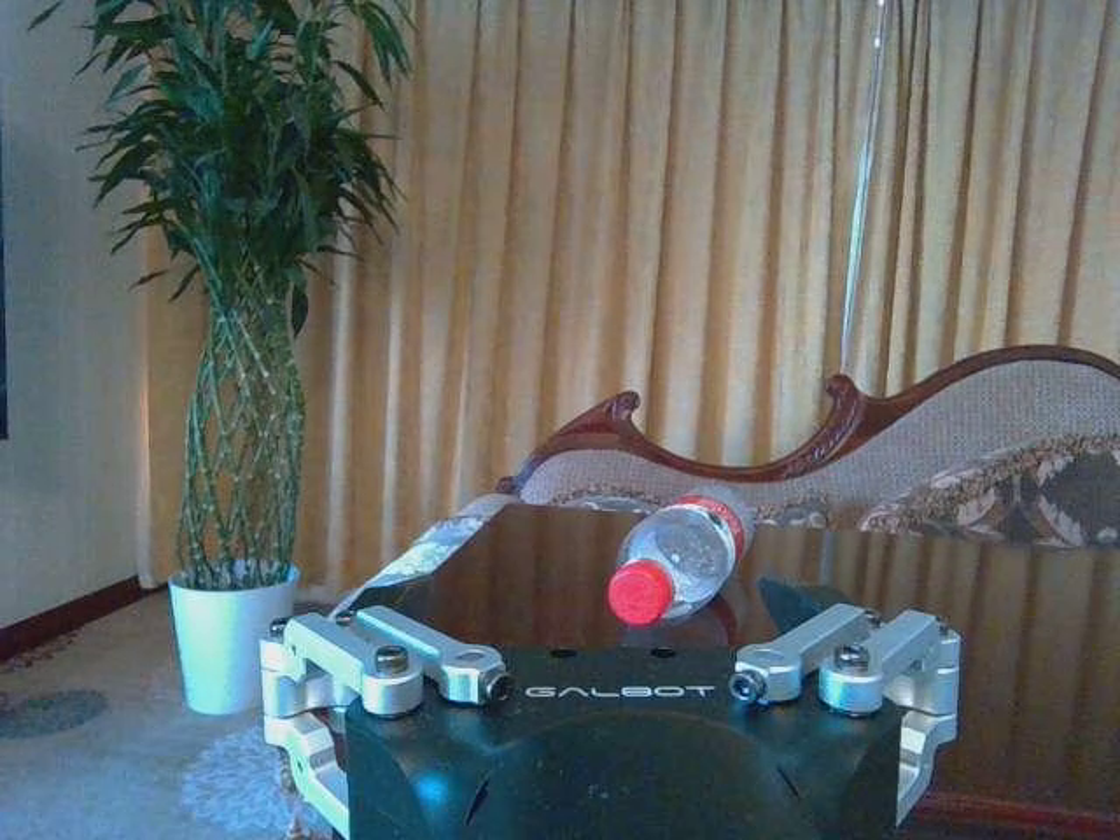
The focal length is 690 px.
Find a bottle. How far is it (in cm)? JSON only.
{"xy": [678, 555], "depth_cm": 41.8}
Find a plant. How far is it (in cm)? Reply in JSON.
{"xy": [254, 167], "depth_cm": 170.0}
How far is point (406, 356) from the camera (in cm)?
245.1
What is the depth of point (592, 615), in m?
0.42
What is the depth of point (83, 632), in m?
2.23
